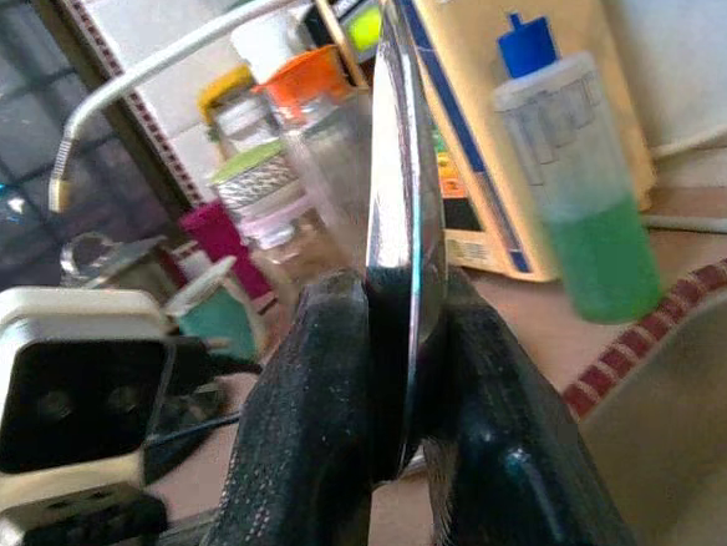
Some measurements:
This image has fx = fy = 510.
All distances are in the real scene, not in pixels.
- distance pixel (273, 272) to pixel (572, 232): 0.31 m
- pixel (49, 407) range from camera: 0.14 m
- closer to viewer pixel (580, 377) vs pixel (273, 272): pixel (580, 377)
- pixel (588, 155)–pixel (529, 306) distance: 0.15 m
